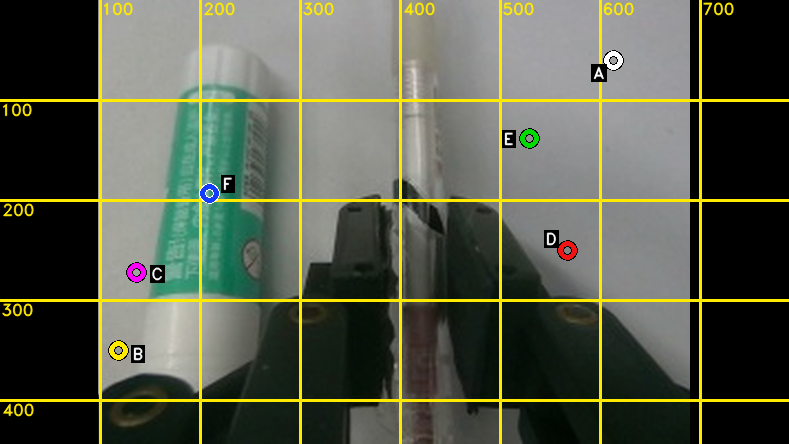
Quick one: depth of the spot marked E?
14.0 cm
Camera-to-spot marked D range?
12.7 cm
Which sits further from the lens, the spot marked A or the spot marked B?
The spot marked A
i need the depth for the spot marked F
11.1 cm
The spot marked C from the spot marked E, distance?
11.8 cm
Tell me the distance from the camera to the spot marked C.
13.0 cm
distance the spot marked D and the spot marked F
9.1 cm
